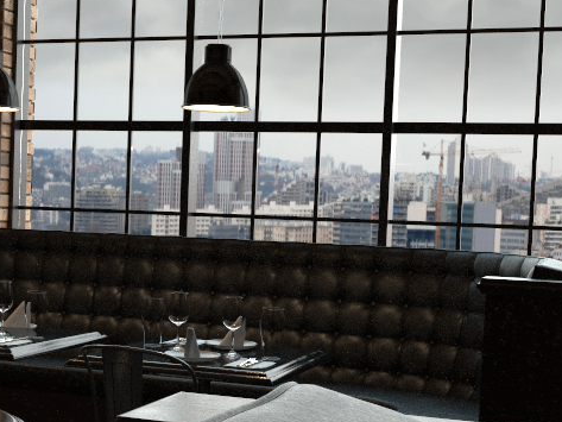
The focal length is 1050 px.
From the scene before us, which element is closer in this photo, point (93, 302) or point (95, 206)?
point (93, 302)

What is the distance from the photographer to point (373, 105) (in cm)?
616

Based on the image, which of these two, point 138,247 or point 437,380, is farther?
point 138,247

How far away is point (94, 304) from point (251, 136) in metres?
1.39

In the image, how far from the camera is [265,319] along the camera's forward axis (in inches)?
169

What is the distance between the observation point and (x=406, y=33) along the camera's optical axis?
6101mm

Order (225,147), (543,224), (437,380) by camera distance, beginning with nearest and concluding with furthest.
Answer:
(437,380), (543,224), (225,147)

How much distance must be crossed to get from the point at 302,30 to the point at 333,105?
1.58 ft

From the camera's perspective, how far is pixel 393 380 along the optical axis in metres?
5.39

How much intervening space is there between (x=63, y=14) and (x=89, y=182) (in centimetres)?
109

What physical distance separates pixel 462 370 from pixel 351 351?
0.63m

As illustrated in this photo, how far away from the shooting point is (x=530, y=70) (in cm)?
591

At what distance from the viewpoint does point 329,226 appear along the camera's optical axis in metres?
6.23

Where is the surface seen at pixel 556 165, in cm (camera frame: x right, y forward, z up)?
(149, 586, 24)

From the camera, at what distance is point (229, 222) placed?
6410 millimetres

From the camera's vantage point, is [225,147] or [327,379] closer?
[327,379]

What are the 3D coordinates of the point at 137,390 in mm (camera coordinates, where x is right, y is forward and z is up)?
(-519, 3755, -648)

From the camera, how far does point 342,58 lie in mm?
6221

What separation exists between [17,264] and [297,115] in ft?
6.17

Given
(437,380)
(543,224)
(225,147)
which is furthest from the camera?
(225,147)

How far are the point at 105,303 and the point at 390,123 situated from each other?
1.92 m

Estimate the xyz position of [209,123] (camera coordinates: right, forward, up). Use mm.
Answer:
(-436, 6440, 533)

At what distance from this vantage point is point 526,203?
590 cm
